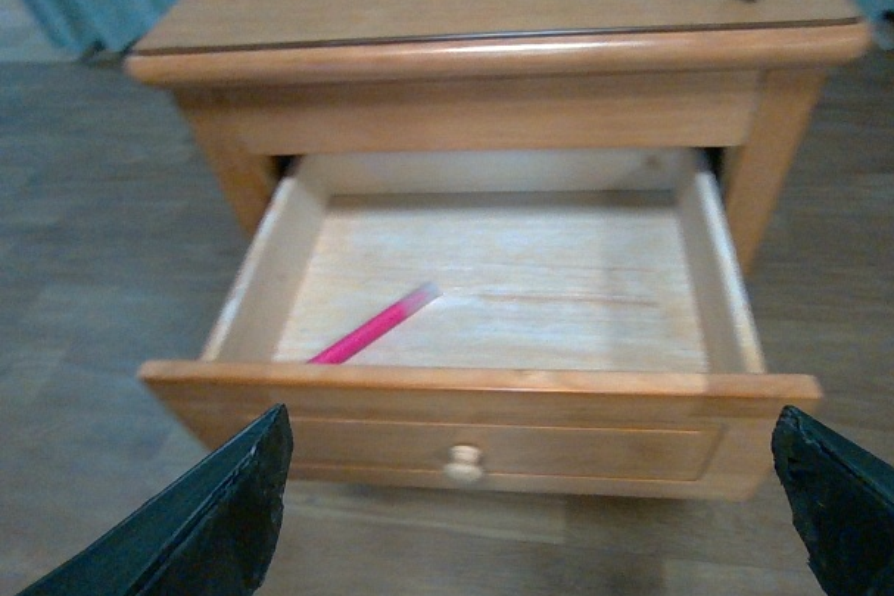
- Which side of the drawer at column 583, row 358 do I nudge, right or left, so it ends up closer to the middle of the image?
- Right.
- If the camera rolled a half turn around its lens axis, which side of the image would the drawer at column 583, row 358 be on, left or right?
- Left.
